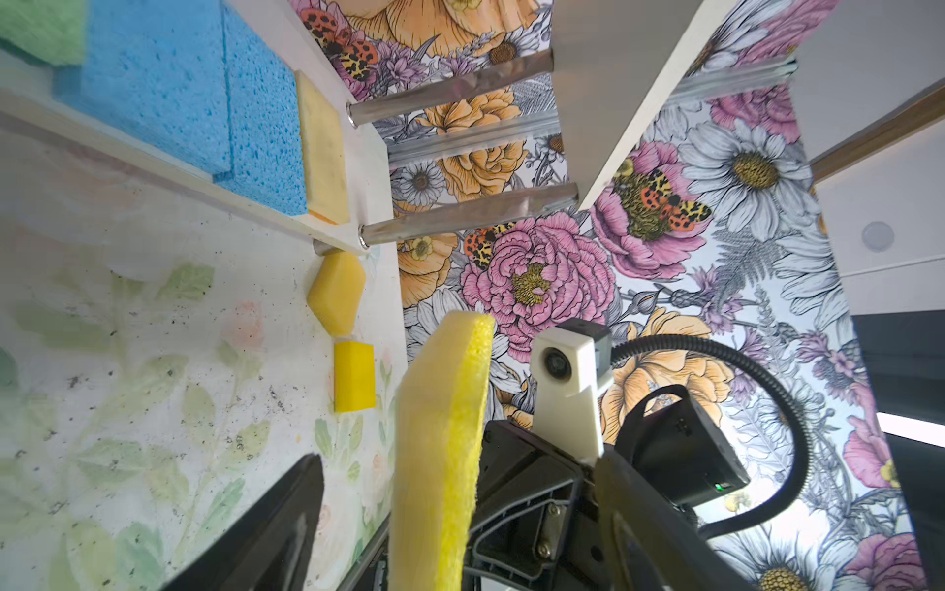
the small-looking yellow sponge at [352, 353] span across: 2 in.
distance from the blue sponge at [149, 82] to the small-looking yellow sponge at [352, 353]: 13 in.
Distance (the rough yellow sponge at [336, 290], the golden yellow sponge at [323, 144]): 7 in.
